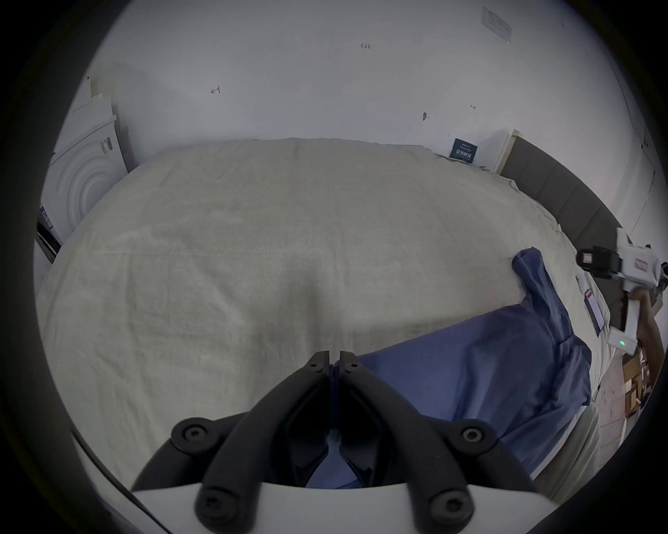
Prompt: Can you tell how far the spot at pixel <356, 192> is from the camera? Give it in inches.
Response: 16 inches

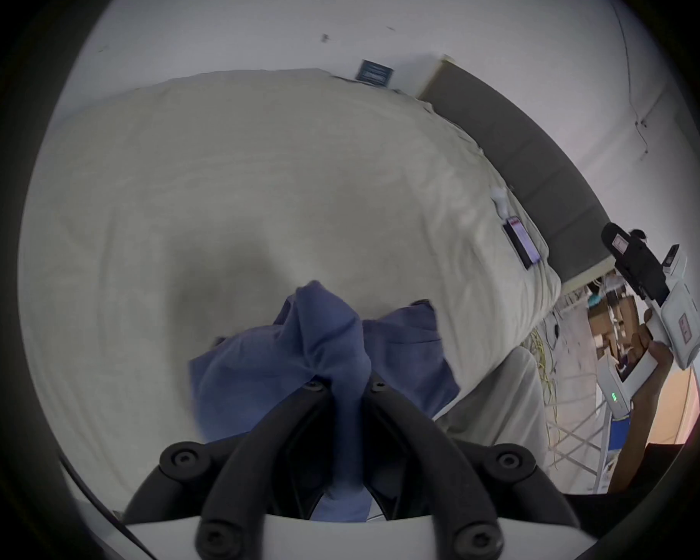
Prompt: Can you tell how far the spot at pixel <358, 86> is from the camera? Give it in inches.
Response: 27 inches

